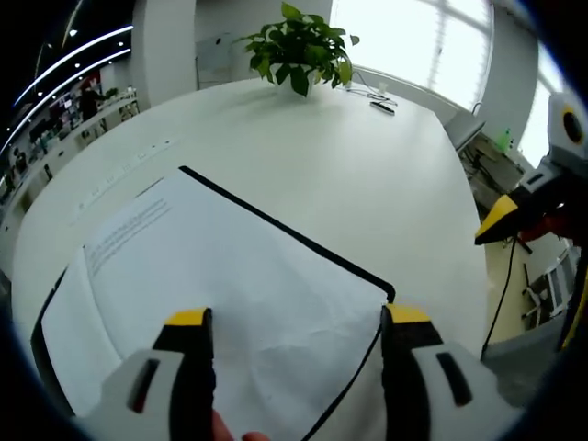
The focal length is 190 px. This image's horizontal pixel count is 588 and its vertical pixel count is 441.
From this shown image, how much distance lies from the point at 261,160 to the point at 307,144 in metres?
0.094

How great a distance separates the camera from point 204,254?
15.1 centimetres

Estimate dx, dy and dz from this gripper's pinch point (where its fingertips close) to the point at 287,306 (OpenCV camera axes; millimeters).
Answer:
(-10, 2, 11)

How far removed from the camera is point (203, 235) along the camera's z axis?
0.164 meters

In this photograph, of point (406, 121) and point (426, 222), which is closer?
point (426, 222)

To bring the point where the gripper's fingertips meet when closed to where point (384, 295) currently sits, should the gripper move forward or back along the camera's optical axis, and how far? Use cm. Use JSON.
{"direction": "forward", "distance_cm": 2.0}

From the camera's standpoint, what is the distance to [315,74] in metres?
0.499

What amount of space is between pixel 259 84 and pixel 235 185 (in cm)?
84.8

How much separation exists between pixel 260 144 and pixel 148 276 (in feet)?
0.853

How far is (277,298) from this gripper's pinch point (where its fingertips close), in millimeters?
23

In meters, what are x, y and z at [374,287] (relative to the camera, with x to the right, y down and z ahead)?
(0.063, 0.053, 0.140)

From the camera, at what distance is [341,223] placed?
0.200m

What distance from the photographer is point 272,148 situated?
0.299 m

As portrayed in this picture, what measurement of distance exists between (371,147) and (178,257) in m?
0.361

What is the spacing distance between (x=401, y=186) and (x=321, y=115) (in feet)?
0.998

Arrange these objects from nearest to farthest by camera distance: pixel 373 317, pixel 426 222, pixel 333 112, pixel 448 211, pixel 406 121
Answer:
pixel 373 317 → pixel 426 222 → pixel 448 211 → pixel 333 112 → pixel 406 121

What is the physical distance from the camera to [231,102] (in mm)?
517

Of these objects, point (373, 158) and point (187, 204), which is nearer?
point (187, 204)

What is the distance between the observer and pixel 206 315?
90 mm

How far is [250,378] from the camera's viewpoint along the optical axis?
0.090 metres

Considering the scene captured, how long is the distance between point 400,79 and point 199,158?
2182 millimetres

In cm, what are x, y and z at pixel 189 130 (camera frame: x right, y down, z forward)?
(-23.8, -20.1, 35.2)

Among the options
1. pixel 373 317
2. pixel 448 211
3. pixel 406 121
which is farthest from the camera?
pixel 406 121

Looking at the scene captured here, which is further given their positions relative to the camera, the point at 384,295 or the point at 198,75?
the point at 198,75

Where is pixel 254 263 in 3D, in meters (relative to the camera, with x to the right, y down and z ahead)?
(-0.033, 0.034, 0.149)

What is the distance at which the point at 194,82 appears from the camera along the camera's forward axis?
1955 millimetres

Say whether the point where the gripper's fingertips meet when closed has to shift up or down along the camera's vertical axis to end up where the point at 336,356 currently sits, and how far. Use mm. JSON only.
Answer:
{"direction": "down", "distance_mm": 31}
